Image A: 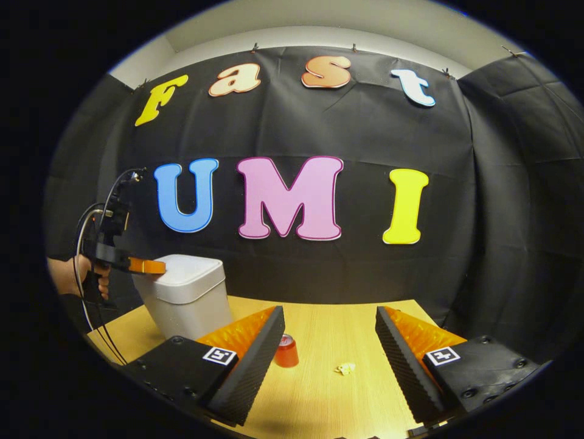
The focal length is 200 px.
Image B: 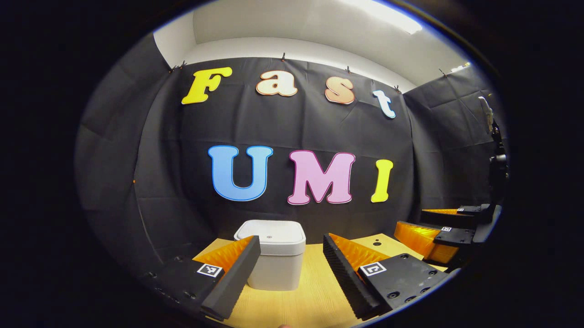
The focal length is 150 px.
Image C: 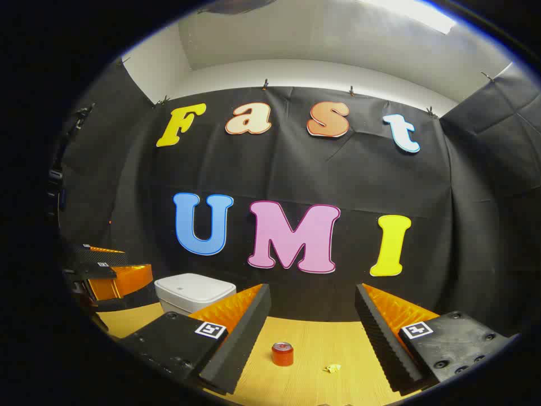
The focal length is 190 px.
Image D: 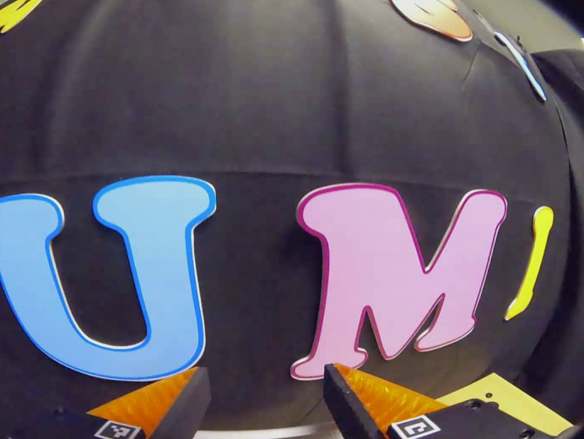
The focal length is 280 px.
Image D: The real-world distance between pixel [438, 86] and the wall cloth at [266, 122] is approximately 28 centimetres.
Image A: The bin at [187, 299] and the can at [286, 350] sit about 25 centimetres from each other.
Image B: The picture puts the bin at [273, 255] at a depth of 32 centimetres.
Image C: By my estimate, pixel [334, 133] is 73 centimetres from the camera.
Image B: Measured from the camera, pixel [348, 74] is 79 centimetres away.
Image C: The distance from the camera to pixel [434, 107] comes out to 69 centimetres.
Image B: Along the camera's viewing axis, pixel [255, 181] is 70 centimetres out.
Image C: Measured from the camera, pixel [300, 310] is 68 centimetres away.
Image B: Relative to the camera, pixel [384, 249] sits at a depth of 61 centimetres.
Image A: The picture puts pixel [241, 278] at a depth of 74 centimetres.
